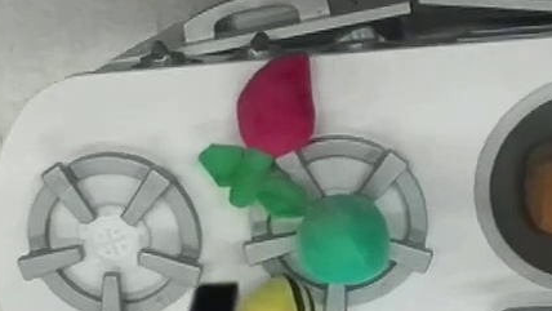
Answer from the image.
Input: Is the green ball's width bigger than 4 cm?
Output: yes
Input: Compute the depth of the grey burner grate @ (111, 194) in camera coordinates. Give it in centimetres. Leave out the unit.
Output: 72.8
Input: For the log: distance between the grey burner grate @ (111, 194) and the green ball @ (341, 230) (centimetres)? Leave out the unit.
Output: 18.7
